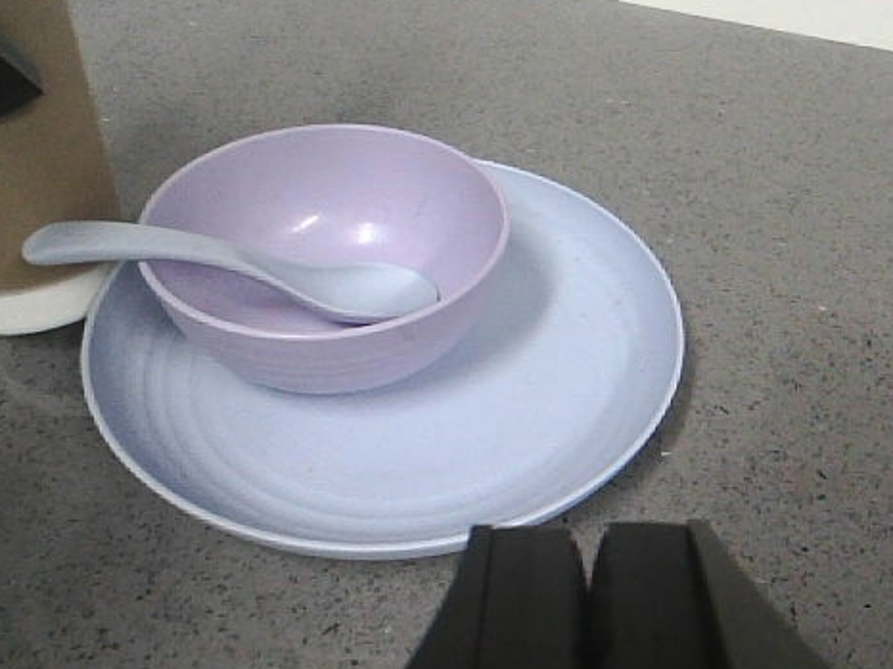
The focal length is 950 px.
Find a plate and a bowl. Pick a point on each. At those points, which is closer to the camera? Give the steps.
Plate: pixel (531, 415), depth ≈ 35.7 cm
Bowl: pixel (317, 194), depth ≈ 39.8 cm
Depths: 35.7 < 39.8
Answer: plate
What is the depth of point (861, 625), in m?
0.31
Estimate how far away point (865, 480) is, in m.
0.36
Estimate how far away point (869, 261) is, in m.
0.46
